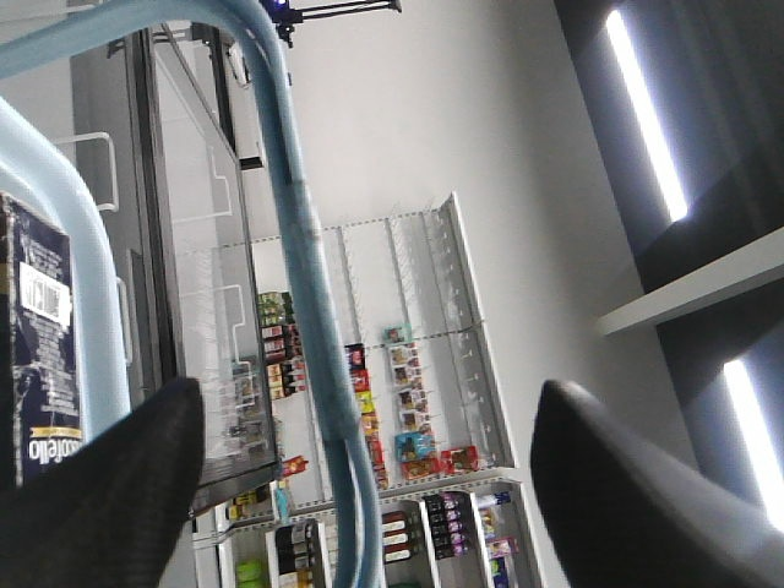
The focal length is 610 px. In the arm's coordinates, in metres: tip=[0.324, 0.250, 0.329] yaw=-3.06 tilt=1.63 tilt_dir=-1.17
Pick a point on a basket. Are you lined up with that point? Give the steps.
Basket: pixel (91, 257)
Spot straight below the gripper: (341, 425)
Offset right in the picture ~ -0.048 m
Offset up in the picture ~ 0.165 m
Picture right, in the arm's axes = (cos(yaw), sin(yaw)) = (cos(-3.06), sin(-3.06)) = (-0.997, -0.082)
Picture up, in the arm's axes = (-sin(yaw), cos(yaw)) = (0.082, -0.997)
Move = offset right * picture right + offset up * picture up = -0.048 * (-0.997, -0.082) + 0.165 * (0.082, -0.997) = (0.061, -0.161) m
New position = tip + move = (0.324, 0.250) + (0.061, -0.161) = (0.385, 0.089) m
Length of the move = sqrt(0.061**2 + (-0.161)**2) = 0.172 m
Lined up (within 0.02 m)? 0.172 >= 0.02, so no
